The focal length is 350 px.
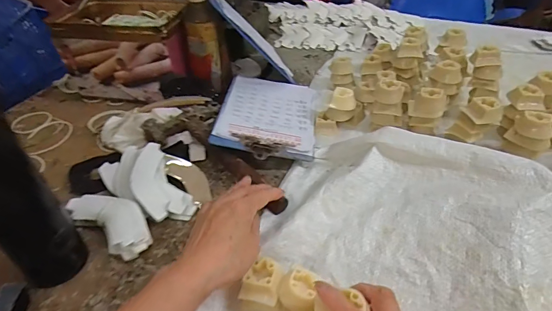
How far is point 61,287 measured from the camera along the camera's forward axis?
38.3cm

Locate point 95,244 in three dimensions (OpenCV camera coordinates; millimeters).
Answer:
(-215, 106, 420)

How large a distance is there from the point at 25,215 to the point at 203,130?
0.25 metres

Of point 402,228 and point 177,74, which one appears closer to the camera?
point 402,228

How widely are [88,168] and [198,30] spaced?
280 mm

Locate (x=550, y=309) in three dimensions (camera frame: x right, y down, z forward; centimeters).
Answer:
(25.2, 14.2, 32.3)

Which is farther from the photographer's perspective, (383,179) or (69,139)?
(69,139)

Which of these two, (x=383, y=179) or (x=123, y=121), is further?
(x=123, y=121)

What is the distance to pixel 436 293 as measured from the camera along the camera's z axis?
34.3 cm

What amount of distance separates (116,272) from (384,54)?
55.6cm

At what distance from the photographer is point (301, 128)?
21.67 inches

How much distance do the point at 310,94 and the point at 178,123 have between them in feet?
0.79

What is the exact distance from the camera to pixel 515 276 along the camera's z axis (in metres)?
0.33

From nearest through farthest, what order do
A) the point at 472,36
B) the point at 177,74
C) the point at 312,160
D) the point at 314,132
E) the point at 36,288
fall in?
the point at 36,288
the point at 312,160
the point at 314,132
the point at 177,74
the point at 472,36

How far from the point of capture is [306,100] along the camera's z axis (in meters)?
0.62

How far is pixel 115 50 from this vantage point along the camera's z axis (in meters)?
0.60

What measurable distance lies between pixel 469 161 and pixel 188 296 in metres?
0.34

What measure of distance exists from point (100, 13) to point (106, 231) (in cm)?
51.2

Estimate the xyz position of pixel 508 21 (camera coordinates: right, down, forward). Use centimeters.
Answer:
(140.0, -80.6, 212.4)

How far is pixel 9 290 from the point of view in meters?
0.35

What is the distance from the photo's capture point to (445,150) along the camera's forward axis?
0.42 meters

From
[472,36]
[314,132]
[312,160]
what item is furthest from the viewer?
[472,36]

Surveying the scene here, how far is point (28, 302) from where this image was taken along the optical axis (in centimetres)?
36.7
